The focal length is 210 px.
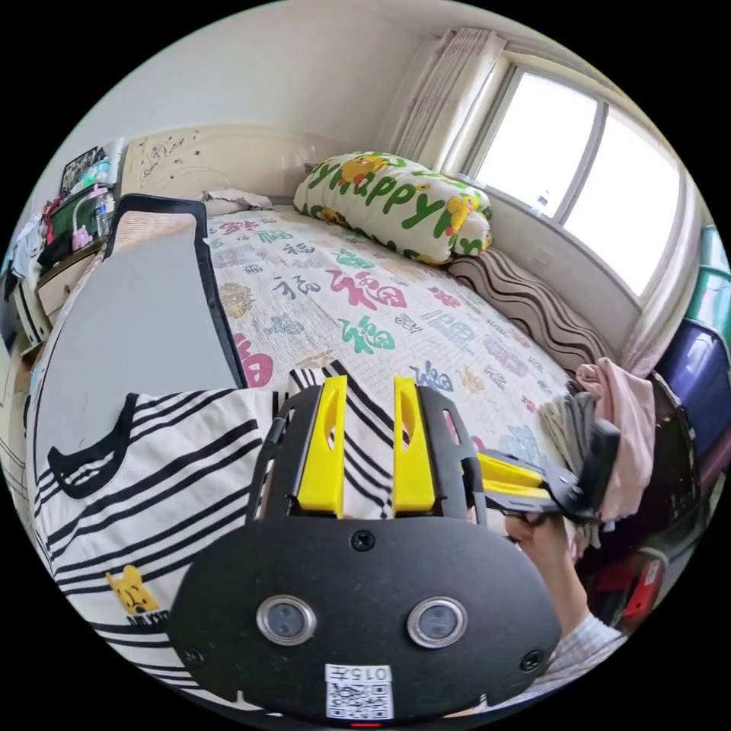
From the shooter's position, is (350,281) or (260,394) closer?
(260,394)

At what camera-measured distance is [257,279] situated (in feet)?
1.536

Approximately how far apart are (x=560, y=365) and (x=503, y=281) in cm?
48.1

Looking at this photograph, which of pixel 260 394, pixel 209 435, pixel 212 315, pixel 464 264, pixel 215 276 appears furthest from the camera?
pixel 464 264

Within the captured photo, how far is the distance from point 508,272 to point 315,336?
3.357 feet

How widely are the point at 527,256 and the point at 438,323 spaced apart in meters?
1.003

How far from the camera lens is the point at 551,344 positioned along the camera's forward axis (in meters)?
0.762

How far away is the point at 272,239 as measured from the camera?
682 mm

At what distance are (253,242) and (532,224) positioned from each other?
4.734 feet

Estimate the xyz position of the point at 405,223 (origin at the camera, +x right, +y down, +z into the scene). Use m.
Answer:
(0.166, -0.674, 0.816)

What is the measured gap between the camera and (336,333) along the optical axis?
15.77 inches

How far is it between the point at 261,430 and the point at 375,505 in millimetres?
159

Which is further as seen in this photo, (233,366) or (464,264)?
(464,264)

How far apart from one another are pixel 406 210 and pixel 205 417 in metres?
1.030

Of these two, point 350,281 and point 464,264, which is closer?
point 350,281

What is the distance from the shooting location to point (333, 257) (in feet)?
2.189

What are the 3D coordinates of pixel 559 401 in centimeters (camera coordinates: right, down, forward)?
(48.3, 7.2, 40.8)

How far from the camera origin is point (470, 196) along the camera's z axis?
2.340 ft

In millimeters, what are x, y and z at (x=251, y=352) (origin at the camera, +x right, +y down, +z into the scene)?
(-192, -33, 319)

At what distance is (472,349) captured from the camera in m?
0.526

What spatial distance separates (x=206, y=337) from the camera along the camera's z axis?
0.296m

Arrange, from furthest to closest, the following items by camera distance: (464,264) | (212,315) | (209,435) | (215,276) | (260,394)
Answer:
(464,264)
(215,276)
(212,315)
(260,394)
(209,435)

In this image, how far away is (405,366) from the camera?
39.6cm
